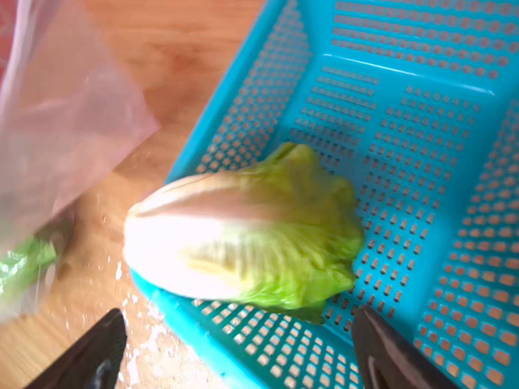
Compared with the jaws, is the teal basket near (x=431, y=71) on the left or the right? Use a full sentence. Relative to my fingers, the teal basket near (x=431, y=71) is on my right.
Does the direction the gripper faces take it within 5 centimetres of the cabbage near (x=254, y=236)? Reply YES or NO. YES
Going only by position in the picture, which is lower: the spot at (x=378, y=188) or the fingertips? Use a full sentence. The fingertips are lower in the picture.
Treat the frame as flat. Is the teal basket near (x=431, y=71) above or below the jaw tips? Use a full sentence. In the frame, the teal basket near (x=431, y=71) is above the jaw tips.
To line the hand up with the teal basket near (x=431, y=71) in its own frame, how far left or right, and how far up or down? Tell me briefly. It's 20.7 centimetres to the right and 6.5 centimetres up.
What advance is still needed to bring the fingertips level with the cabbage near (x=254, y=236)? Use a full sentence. The remaining forward travel before the fingers are even with the cabbage near (x=254, y=236) is 7.4 centimetres.
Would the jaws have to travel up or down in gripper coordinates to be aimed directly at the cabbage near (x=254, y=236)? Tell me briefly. Move down.
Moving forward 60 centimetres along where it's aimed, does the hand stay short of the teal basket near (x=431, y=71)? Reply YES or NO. NO
